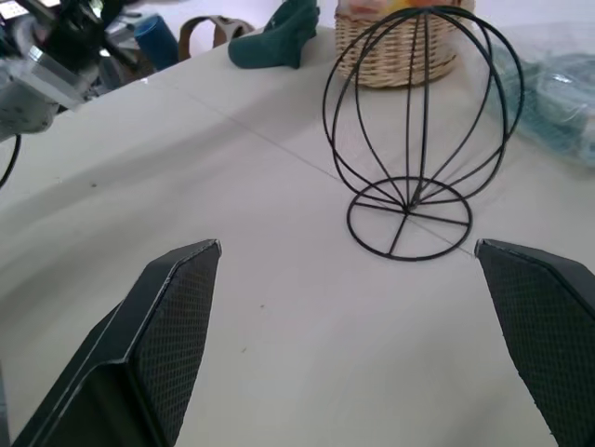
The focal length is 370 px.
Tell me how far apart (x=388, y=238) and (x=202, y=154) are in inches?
12.08

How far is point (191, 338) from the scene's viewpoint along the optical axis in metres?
0.08

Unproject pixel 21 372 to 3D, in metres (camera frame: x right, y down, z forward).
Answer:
(-0.246, 0.136, 0.330)

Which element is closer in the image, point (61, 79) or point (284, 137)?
point (61, 79)

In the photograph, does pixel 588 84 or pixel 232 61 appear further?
pixel 232 61

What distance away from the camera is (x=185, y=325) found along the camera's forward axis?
7.5 cm

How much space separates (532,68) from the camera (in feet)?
1.44

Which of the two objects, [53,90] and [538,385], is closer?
[538,385]

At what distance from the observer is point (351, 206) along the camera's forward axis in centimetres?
40.2

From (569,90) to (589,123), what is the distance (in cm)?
5.8

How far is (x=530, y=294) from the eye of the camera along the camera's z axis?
0.258ft

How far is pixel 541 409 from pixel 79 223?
51.4 cm

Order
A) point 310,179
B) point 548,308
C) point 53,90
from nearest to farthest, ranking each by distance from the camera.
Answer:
point 548,308 → point 53,90 → point 310,179

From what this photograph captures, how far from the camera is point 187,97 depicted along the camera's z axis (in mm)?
714

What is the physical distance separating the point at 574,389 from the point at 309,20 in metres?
0.79

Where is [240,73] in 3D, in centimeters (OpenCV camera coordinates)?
(-10.6, -30.9, 74.8)

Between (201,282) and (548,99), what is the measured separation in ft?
1.51

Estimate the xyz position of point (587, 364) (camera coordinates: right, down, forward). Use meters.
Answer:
(0.052, 0.025, 0.063)

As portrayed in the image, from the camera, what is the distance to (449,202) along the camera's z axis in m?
0.38

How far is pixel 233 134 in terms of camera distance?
22.10 inches

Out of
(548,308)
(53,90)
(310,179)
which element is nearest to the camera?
(548,308)

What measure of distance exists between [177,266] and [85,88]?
361 mm

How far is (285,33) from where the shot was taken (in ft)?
2.32
